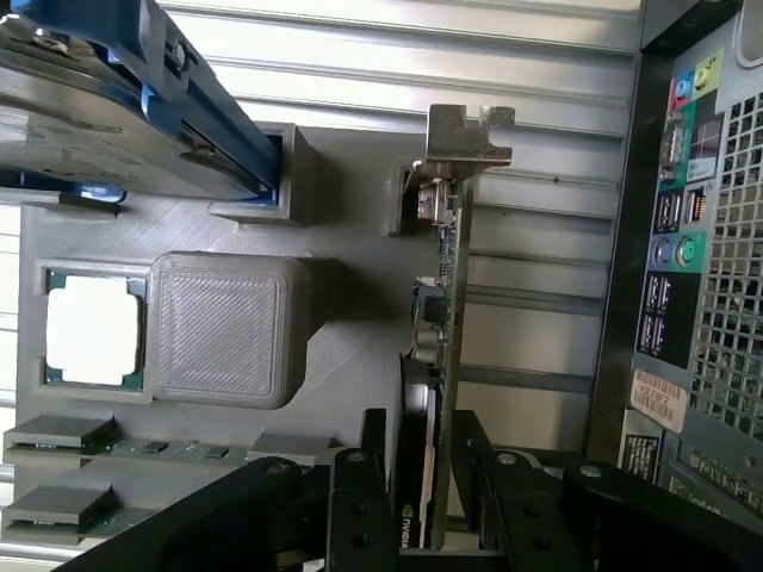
How much is the width of the CPU chip? Use a full sentence.
The estimated width of the CPU chip is 1.7 in.
I'm about to grab the grey holder. How wide is it? Use a full sentence.
To fit around the grey holder, the fingers should spread 1.2 in.
If you measured from the camera, would the gpu or the CPU chip be closer? Use a full sentence.
Comparing the gpu and the CPU chip, the smaller distance from the camera belongs to the gpu.
Looking at this photo, what's the depth of the grey holder? Use a full sentence.
The depth of the grey holder is 3.3 in.
